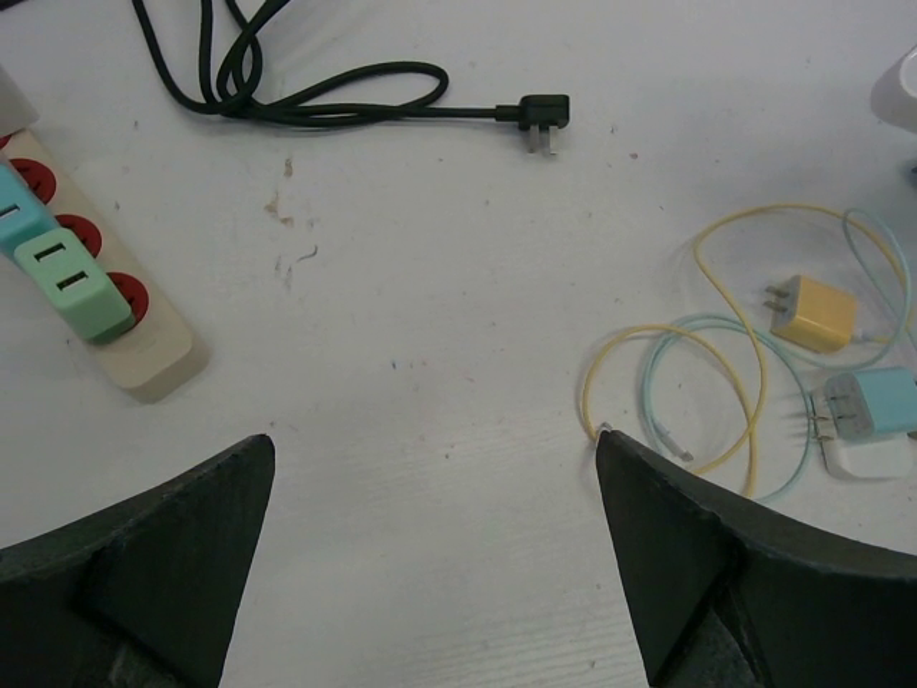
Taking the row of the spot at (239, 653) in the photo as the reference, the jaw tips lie above it.
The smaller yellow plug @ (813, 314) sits 13.1 inches from the gripper's fingertips.
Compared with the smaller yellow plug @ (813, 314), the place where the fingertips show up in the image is lower.
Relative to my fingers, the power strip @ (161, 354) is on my left.
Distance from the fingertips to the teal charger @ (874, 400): 12.6 inches.
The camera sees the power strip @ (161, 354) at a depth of 11.4 inches.
